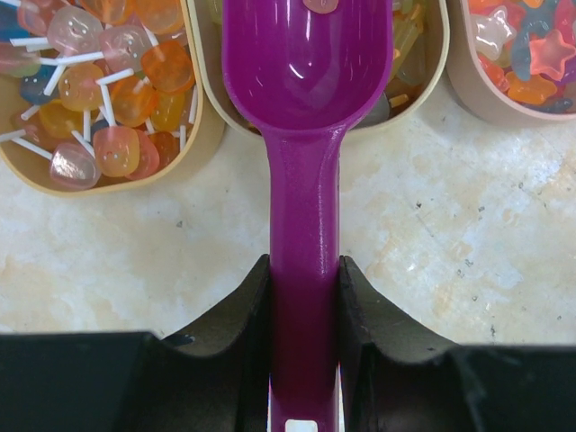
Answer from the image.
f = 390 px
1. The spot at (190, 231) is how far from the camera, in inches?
The range from the camera to the spot at (190, 231) is 8.6 inches.
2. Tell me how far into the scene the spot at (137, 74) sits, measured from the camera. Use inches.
From the lens, the spot at (137, 74) is about 7.0 inches away.
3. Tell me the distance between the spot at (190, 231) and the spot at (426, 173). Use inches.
The segment joining the spot at (190, 231) and the spot at (426, 173) has a length of 5.1 inches.
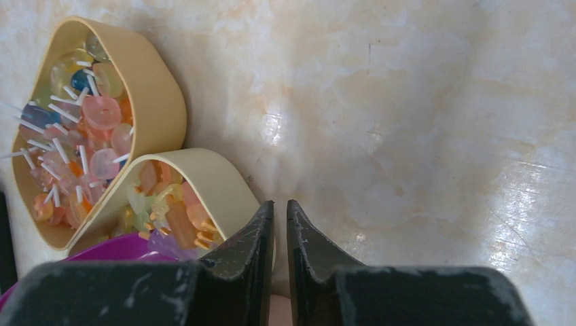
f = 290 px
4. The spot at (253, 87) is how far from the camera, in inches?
The range from the camera to the spot at (253, 87) is 6.6 inches.
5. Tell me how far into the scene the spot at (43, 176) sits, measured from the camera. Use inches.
From the lens, the spot at (43, 176) is about 9.2 inches away.
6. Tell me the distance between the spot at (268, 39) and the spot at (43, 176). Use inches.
The segment joining the spot at (268, 39) and the spot at (43, 176) has a length of 8.5 inches.
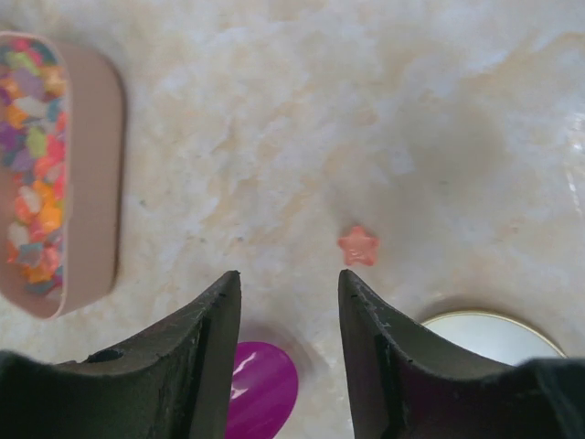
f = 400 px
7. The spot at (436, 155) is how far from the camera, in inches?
The range from the camera to the spot at (436, 155) is 7.2 inches.
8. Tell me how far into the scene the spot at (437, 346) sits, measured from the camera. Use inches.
From the lens, the spot at (437, 346) is about 3.1 inches away.
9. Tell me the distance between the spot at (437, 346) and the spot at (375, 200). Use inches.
The segment joining the spot at (437, 346) and the spot at (375, 200) has a length of 4.9 inches.
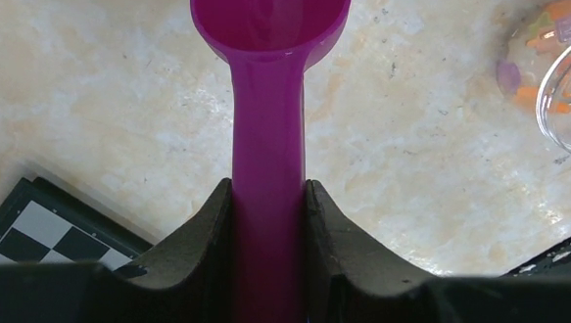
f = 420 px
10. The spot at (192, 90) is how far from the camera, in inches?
The range from the camera to the spot at (192, 90) is 11.5 inches.
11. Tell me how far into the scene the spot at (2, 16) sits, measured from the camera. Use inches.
From the lens, the spot at (2, 16) is about 10.3 inches away.
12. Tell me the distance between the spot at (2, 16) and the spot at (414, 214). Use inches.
The segment joining the spot at (2, 16) and the spot at (414, 214) has a length of 13.2 inches.
